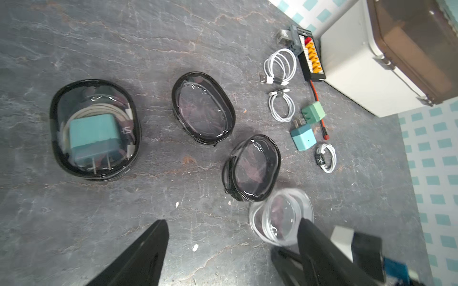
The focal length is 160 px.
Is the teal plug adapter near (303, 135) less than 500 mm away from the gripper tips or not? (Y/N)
Y
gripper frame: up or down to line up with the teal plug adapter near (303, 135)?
down
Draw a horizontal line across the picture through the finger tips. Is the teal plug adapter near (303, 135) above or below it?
above
